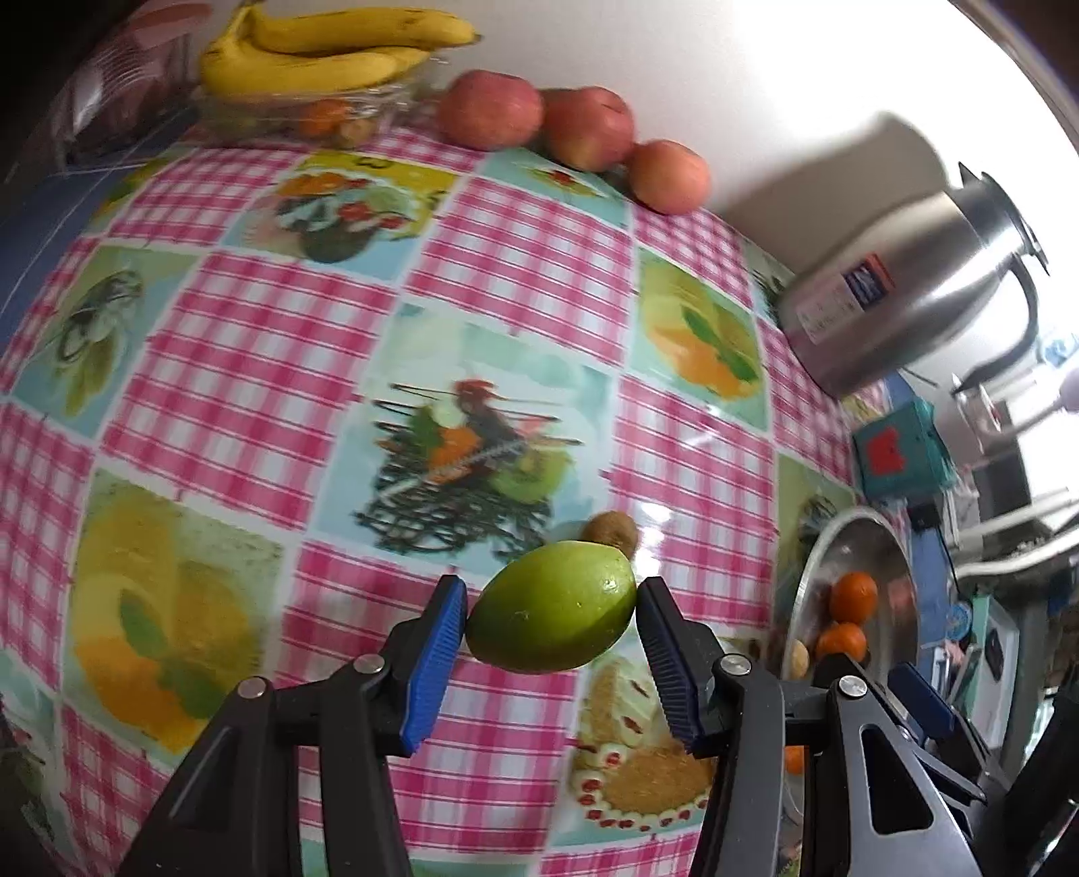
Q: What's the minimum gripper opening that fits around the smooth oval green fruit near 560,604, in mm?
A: About 45 mm.
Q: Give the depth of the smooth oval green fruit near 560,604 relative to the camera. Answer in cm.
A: About 10 cm.
